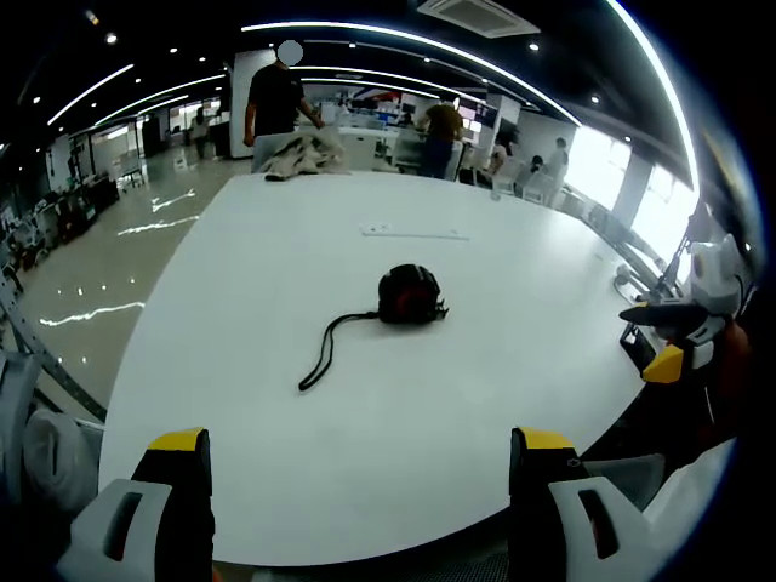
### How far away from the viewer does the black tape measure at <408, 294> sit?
The camera is 0.349 m from the black tape measure at <408, 294>.

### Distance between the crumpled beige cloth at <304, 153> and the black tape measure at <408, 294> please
0.959 m or so.

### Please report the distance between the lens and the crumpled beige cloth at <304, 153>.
Around 0.962 m.

